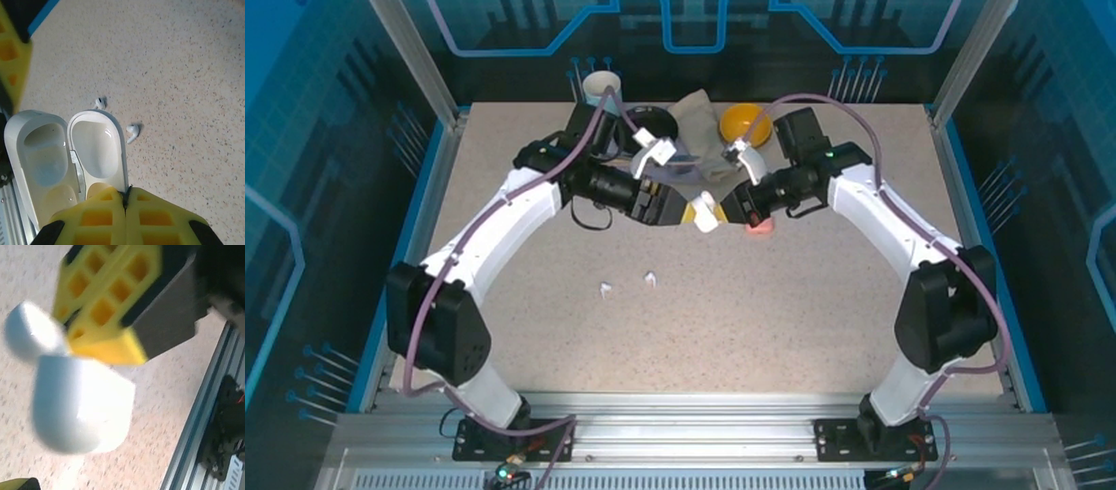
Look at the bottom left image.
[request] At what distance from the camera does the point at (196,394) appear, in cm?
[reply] 52.6 centimeters.
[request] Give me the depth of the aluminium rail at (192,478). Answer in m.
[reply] 0.463 meters.
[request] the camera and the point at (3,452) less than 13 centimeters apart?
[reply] No.
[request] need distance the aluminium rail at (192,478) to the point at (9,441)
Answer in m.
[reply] 0.277 meters.
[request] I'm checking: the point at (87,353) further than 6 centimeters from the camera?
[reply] Yes.
